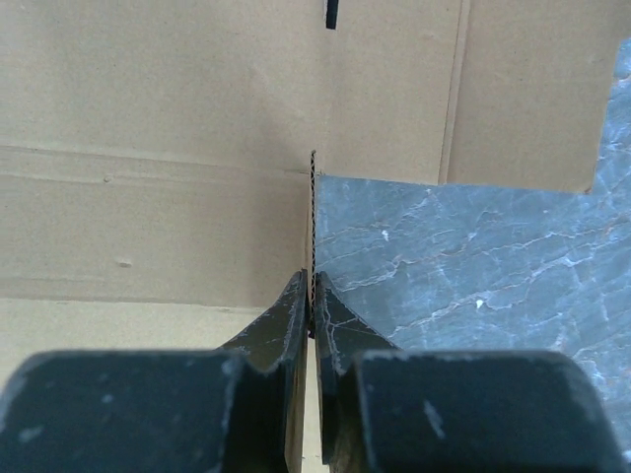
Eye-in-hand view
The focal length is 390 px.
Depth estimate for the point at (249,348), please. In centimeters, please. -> about 7.8 centimeters
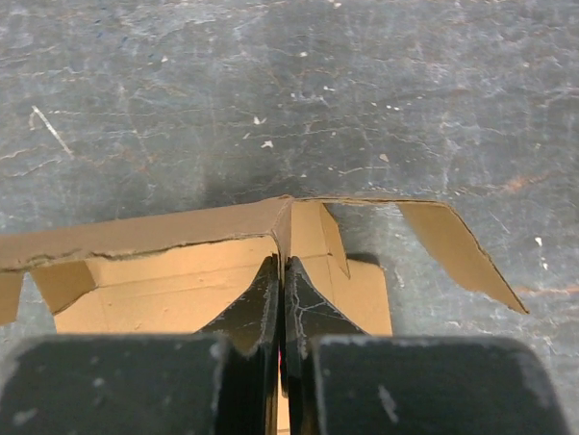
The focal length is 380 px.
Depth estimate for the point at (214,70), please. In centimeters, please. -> about 36.4 centimeters
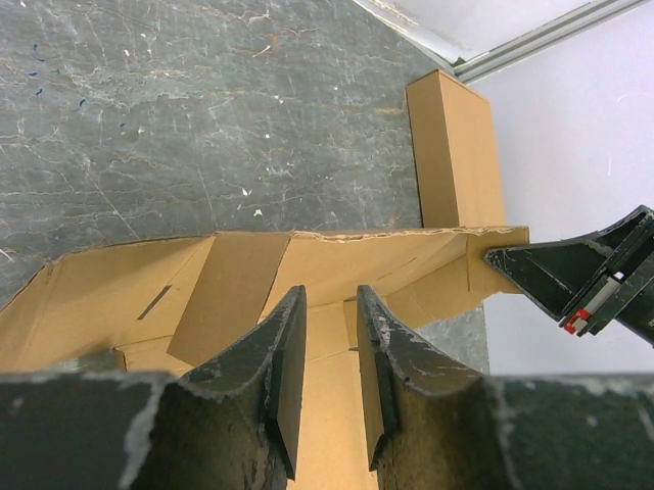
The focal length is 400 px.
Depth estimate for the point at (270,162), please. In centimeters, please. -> about 43.8 centimeters
